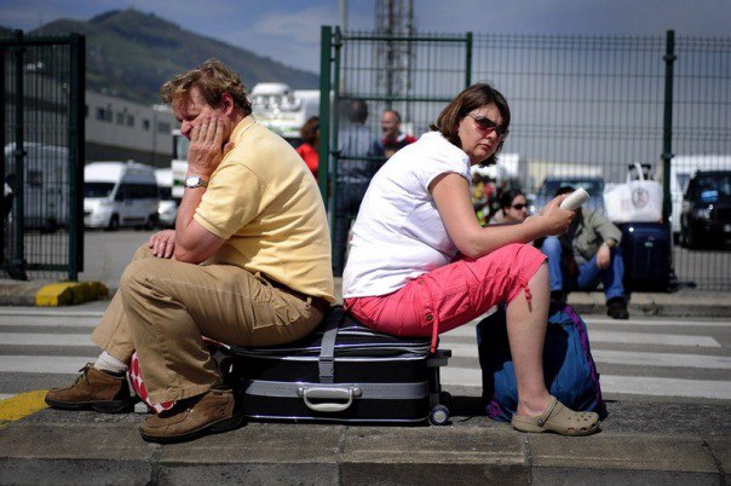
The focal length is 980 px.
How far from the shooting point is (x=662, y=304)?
10195mm

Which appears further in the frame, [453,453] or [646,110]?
[646,110]

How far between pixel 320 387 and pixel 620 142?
26.9 feet

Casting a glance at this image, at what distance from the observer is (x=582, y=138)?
451 inches

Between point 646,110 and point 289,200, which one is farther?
point 646,110

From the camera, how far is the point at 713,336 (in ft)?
28.2

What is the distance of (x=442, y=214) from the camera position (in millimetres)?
4164

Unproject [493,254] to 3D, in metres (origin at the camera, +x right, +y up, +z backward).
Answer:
(0.54, -0.05, -4.12)

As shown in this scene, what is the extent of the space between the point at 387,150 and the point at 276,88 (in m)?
16.4

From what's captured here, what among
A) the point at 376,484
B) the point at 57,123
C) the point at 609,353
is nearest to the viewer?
the point at 376,484

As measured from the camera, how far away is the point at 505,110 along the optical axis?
14.3ft

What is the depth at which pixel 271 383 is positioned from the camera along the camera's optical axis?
4117 millimetres

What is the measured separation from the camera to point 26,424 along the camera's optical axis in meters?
4.07

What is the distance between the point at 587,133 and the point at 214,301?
8298mm

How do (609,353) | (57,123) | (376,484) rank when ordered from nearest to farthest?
(376,484)
(609,353)
(57,123)

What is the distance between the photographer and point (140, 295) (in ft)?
12.7

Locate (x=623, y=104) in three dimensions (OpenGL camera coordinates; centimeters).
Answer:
(302, 162, -1144)

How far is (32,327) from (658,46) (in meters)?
7.65

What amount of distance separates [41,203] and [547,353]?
861 centimetres

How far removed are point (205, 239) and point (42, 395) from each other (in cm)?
156

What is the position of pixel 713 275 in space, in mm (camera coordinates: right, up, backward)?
(4714, -435, -13273)

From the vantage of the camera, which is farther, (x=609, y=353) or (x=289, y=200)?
(x=609, y=353)

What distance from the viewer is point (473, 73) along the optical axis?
461 inches
